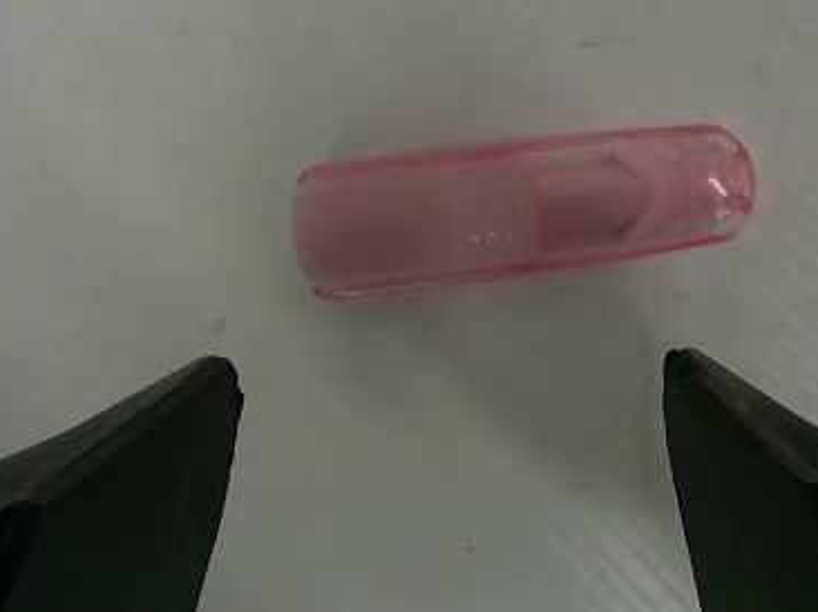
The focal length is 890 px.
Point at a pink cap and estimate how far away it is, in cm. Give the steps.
Pixel: (499, 211)
Opposite edges: (293, 236), (754, 177)
Apparent size = √((754 - 293)² + (236 - 177)²) = 465 px
Real size ≈ 8.5 cm
Distance from the camera = focal length · real size / apparent size = 890 · 8.5 / 465 = 16.3 cm
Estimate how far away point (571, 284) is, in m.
0.16
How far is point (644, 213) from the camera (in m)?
0.15
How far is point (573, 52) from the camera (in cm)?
16.1
